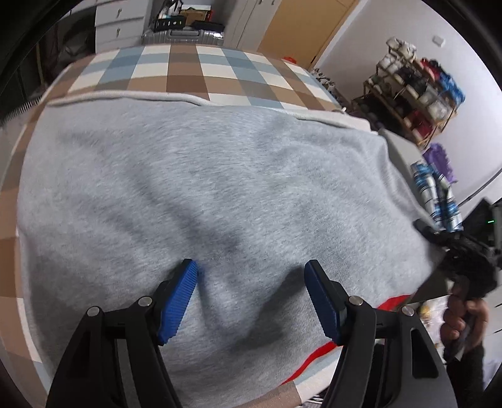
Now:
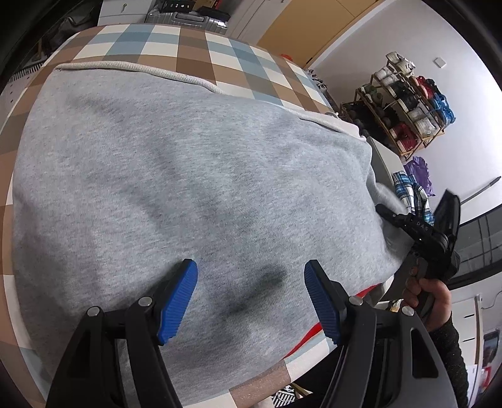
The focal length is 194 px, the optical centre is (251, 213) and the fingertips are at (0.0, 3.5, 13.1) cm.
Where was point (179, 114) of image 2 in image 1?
[154, 136]
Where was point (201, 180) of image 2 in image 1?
[179, 201]
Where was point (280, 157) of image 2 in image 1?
[272, 165]
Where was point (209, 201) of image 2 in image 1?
[190, 223]
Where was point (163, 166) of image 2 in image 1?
[142, 192]
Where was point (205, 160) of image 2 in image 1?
[182, 180]
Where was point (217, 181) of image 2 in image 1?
[196, 200]
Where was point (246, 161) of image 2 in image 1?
[228, 175]
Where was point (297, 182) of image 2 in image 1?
[292, 190]
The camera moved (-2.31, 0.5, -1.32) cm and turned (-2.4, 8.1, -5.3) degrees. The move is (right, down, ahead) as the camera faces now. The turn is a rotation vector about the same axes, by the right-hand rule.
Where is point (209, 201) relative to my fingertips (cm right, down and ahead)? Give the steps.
In image 1: (190, 223)
Lens distortion: small
With the camera's turn undone = (190, 223) rotated by (2.4, -8.1, 5.3) degrees = (158, 208)
Disparity in x = 158 - 209 = -51 px
Pixels from centre = 158 - 251 = -93 px
Depth = (focal length * move right - pixels from centre * move ahead) / disparity = (194 * (-2.31) - (-93) * (-1.32)) / (-51) = (-448.14 - 122.76) / (-51) = -570.9 / (-51) = 11.2 cm
Right of the camera = (x - centre x) * depth / focal length = (209 - 251) * 11.2 / 194 = -2.4 cm
Down from the camera = (y - centre y) * depth / focal length = (201 - 213) * 11.2 / 194 = -0.7 cm
From the fingertips = (right, down, depth) - fingertips = (-2.4, -0.7, 11.2) - (0.0, 3.5, 13.1) = (-2.4, -4.2, -1.9) cm
If I closed now, would that point be between the fingertips? no
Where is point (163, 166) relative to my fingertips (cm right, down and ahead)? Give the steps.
In image 1: (142, 192)
Lens distortion: too large to triangulate
Depth by eye: about 11.1 cm
Right of the camera: about -5.6 cm
Down from the camera: about -2.9 cm
From the fingertips = (right, down, depth) - fingertips = (-5.6, -2.9, 11.1) - (0.0, 3.5, 13.1) = (-5.6, -6.4, -2.0) cm
If I closed now, would that point be between the fingertips? no
